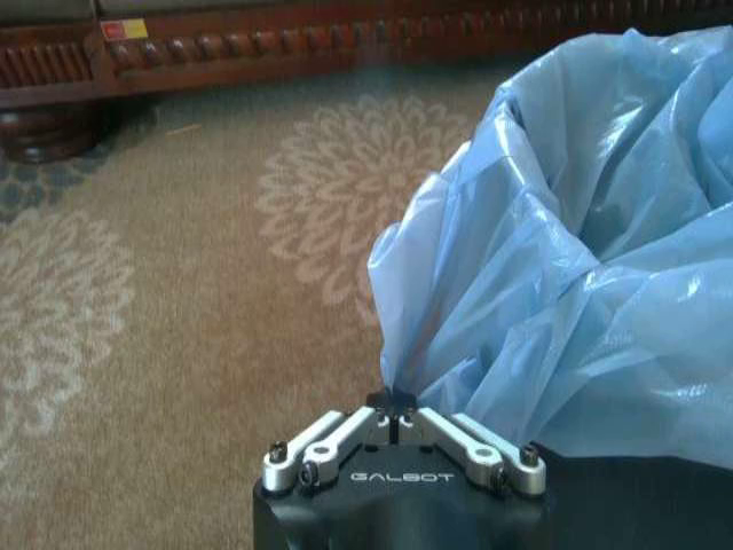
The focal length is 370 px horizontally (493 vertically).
1. Tell me the distance from the camera to the surface at [181, 299]. Roughly is fine.
About 18 in
2. Please tell me the depth of the surface at [26, 315] as seen from the camera. Roughly is fine.
About 17 in
3. Do you think the surface at [507, 38] or the surface at [104, 407] is closer to the camera?
The surface at [104, 407]
4. Which one is closer up, the surface at [252, 26] or the surface at [276, 470]?
The surface at [276, 470]
5. How far off is the surface at [276, 470] from the surface at [26, 315]? Roughly is fine.
About 20 in
6. Distance, the surface at [120, 60] to the surface at [104, 407]? Roughly is fine.
About 15 in
7. please estimate depth for the surface at [120, 60]
Roughly is fine.
About 21 in
